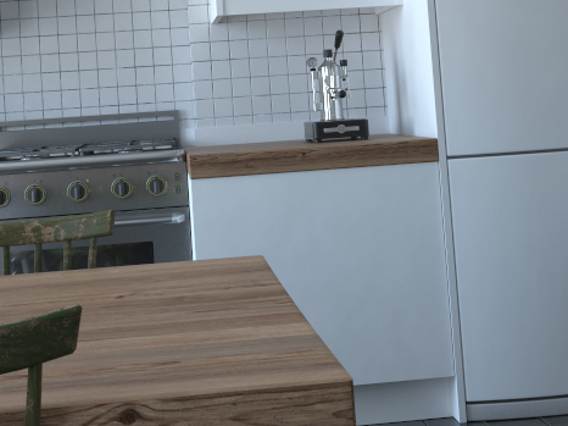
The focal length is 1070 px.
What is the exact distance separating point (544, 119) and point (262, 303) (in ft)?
6.32

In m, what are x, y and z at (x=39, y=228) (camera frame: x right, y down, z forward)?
(-0.51, 0.03, 2.26)

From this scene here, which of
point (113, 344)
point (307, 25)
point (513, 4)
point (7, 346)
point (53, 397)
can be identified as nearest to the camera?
point (7, 346)

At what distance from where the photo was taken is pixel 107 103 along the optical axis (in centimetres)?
410

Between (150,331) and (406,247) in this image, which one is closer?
(150,331)

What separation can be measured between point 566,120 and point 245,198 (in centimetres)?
104

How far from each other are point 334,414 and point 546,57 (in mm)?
2407

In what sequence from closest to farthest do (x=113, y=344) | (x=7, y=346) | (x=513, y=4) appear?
(x=7, y=346), (x=113, y=344), (x=513, y=4)

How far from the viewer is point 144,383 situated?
4.15 ft

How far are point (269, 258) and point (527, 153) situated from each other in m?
0.89

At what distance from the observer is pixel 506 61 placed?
3.38 meters

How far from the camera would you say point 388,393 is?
11.6 feet

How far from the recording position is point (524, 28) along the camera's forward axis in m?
3.37

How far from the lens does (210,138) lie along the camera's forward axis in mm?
4004

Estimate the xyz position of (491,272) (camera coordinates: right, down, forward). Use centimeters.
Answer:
(65, 18, 344)

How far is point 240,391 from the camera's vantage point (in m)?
1.21

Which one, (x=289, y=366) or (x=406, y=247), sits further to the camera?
(x=406, y=247)

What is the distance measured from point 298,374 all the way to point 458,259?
2.24 m

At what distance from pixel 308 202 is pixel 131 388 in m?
2.16

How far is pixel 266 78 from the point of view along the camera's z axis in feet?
13.2

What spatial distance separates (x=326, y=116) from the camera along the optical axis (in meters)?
3.76

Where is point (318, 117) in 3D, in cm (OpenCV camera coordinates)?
(13, -36, 405)

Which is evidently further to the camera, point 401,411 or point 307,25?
point 307,25
